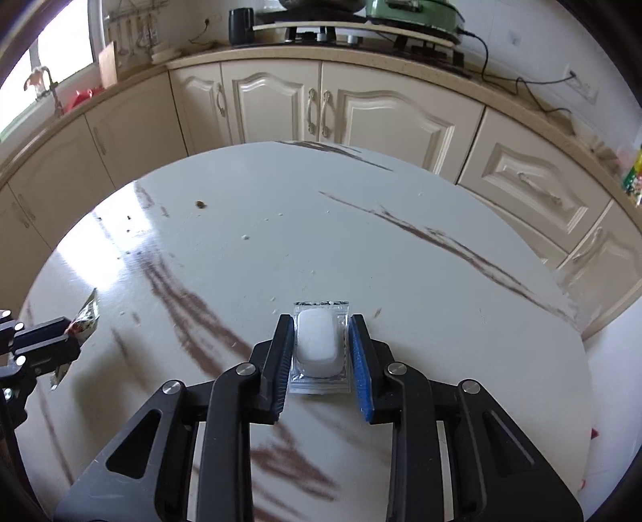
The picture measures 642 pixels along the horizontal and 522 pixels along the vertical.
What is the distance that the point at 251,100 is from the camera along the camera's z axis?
70.2 cm

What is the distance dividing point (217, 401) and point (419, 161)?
2.139ft

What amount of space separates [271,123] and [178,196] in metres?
0.66

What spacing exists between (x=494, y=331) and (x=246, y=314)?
168 millimetres

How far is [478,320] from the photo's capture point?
143 mm

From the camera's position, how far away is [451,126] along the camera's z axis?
45.0 cm

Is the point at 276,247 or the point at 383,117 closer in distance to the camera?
the point at 276,247

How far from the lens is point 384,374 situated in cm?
7.6

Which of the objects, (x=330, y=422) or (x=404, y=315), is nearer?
(x=330, y=422)

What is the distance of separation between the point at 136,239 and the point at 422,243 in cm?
24.5

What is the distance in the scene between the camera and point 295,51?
0.49 m

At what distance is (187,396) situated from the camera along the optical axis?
67mm

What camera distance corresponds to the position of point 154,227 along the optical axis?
18.7 cm

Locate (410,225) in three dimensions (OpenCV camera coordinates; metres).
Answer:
(0.076, -0.027, 0.193)

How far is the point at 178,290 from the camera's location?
15.1cm

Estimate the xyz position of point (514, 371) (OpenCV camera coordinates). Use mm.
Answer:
(136, 78, 118)

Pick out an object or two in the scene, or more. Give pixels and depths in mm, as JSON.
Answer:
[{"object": "table", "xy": [361, 240], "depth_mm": 182}]

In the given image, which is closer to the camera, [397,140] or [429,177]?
[429,177]
